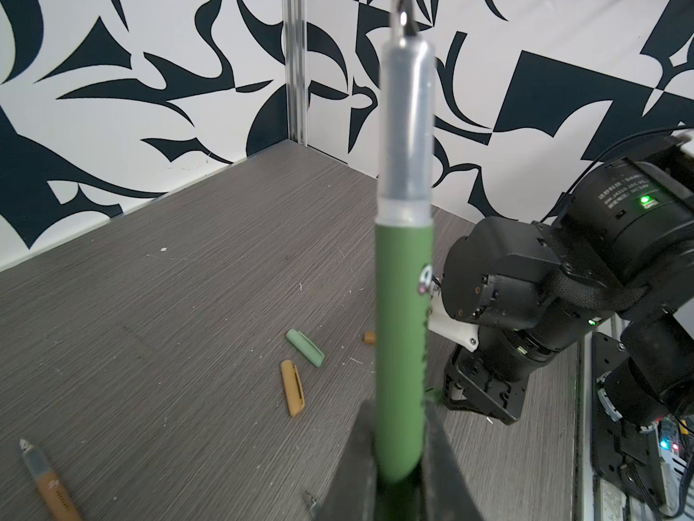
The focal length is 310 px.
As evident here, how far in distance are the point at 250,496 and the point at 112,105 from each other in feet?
1.750

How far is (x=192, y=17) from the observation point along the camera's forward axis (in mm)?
541

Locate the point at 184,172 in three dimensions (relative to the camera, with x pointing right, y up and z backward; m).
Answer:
(-0.306, 0.161, -0.650)

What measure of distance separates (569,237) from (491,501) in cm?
26.1

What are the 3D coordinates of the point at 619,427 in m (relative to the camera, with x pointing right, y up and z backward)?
(0.329, -0.189, -0.340)

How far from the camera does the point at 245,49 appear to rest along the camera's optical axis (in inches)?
25.13

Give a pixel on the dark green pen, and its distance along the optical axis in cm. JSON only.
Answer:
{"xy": [402, 313], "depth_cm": 6.1}

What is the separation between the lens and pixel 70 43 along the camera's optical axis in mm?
452

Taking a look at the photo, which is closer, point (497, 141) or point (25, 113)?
point (25, 113)

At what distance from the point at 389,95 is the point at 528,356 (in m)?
0.251

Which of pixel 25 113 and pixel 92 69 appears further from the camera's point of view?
pixel 92 69

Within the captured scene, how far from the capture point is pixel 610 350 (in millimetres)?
407

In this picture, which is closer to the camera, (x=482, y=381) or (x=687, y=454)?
(x=482, y=381)

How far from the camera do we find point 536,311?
0.192 meters

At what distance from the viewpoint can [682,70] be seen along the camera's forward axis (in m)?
0.368

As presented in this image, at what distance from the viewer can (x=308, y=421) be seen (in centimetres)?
35.3

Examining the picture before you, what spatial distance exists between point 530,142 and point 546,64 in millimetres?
124

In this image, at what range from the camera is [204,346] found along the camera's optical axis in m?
0.408
